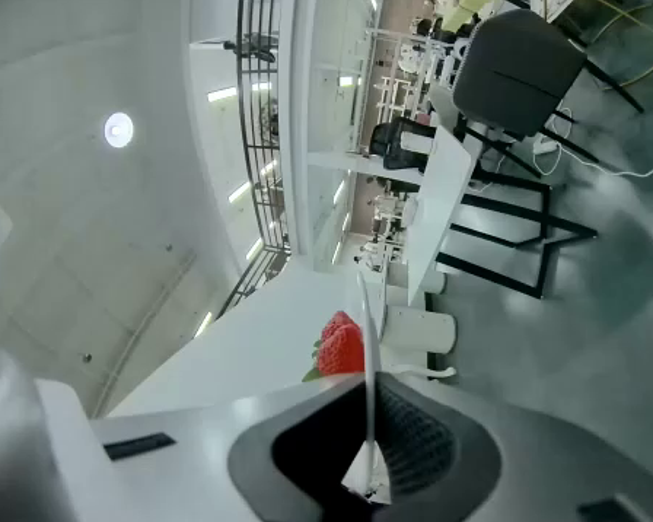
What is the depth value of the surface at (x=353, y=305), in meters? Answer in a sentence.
It's about 2.75m away.
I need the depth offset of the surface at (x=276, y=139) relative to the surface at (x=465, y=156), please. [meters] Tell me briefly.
3.50m farther.
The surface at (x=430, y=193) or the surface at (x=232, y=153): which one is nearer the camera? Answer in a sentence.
I'd say the surface at (x=430, y=193).
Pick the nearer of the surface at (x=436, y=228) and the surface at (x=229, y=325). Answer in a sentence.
That would be the surface at (x=436, y=228).
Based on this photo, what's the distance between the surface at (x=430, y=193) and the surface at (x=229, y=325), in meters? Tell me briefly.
Straight line: 2.52m.
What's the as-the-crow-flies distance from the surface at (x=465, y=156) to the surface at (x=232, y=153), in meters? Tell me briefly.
About 7.49m apart.
